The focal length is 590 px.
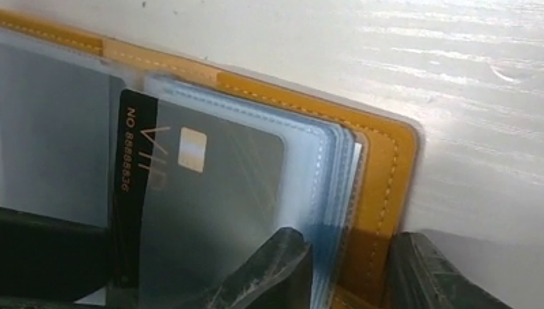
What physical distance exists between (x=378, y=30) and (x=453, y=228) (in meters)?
0.051

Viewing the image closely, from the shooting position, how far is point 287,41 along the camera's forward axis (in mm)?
155

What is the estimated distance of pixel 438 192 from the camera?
13.9 centimetres

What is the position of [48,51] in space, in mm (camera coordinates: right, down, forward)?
(-69, -32, 198)

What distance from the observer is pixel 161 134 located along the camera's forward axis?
173 mm

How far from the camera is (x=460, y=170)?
13.5 centimetres

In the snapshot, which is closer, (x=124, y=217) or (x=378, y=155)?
(x=378, y=155)

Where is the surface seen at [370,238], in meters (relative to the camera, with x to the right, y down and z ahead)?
(0.025, 0.021, 0.147)

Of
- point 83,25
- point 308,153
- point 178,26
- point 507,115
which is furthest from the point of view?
point 83,25

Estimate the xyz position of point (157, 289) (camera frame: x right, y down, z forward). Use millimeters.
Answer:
(-35, 42, 187)

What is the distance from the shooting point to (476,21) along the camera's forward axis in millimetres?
126

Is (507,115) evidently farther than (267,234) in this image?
No

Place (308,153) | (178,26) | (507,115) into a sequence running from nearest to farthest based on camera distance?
(507,115)
(308,153)
(178,26)

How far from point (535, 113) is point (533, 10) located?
22mm

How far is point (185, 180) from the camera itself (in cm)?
17.1

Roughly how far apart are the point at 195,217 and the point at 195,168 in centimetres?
1.5

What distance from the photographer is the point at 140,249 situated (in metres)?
0.186

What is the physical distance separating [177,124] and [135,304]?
6.4cm

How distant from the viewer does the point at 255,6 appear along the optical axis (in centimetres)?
15.8

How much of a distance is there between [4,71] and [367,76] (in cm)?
13.1

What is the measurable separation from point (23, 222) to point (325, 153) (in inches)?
3.72

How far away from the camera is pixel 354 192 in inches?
5.79

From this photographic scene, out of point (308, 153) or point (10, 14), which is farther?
point (10, 14)
